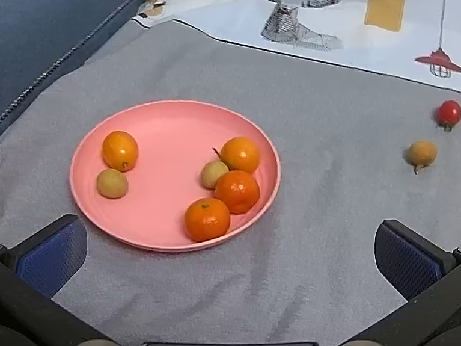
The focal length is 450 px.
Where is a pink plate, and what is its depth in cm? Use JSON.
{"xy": [177, 134], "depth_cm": 48.2}
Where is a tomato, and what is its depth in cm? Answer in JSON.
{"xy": [207, 216], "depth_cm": 36.4}
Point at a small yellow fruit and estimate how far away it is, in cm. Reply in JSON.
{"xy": [421, 153], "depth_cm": 45.2}
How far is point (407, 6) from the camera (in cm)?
69.4
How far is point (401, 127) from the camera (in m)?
0.511
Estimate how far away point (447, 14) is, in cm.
67.6
